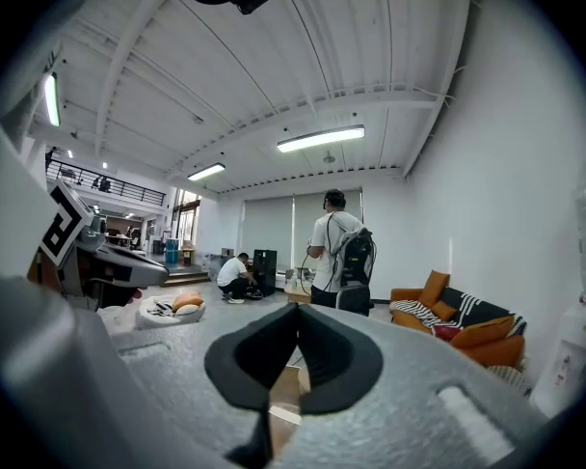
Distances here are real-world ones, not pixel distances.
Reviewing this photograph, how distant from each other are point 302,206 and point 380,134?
2505 millimetres

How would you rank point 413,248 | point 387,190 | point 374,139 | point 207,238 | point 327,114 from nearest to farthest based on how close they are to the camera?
point 327,114, point 374,139, point 413,248, point 387,190, point 207,238

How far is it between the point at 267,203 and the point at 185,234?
3.981 m

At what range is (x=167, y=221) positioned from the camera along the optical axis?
5723 millimetres

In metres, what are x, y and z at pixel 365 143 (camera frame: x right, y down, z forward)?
(1.286, -1.613, 2.169)

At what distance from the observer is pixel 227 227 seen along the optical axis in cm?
463.2

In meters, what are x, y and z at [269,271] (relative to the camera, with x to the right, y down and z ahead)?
(-0.556, 0.876, 3.364)

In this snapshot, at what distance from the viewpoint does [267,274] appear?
3316 mm

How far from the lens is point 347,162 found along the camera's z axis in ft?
9.332

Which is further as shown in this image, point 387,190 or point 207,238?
point 207,238

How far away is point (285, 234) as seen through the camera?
4.003m

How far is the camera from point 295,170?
3.339 meters

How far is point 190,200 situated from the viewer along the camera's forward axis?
211.86 inches

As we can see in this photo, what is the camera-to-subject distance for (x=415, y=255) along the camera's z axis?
241.2 cm

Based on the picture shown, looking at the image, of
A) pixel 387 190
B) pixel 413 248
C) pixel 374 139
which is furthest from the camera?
pixel 387 190

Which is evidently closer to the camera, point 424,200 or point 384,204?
point 424,200

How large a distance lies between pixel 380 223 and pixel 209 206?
5.654 metres

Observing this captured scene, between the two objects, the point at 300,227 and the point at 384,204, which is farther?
the point at 300,227

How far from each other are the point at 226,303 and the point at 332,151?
355.7 cm

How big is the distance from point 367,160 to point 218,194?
190.05 inches

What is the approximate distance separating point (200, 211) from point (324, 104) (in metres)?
5.736

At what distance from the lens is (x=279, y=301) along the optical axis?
291.4cm

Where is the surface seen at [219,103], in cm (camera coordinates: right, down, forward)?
(-98.6, -172.8, 142.1)
